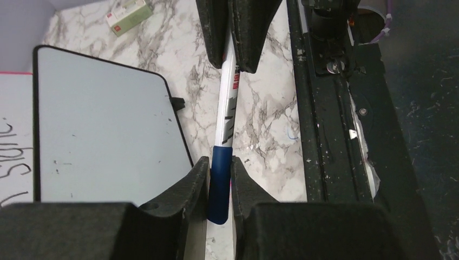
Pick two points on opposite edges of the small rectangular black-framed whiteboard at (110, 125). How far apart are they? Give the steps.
True size: about 20.7 cm
Edges: (33, 123), (181, 128)
Size in the image = sqrt((181 - 33)^2 + (128 - 123)^2) = 148 px
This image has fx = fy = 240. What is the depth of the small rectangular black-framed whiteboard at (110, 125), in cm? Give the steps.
Depth = focal length * true size / size in the image = 240 * 20.7 / 148 = 33.6 cm
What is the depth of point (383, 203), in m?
0.33
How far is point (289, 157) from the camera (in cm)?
38.6
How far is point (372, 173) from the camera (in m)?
0.34
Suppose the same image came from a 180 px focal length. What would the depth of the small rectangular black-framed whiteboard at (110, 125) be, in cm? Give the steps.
Depth = focal length * true size / size in the image = 180 * 20.7 / 148 = 25.2 cm
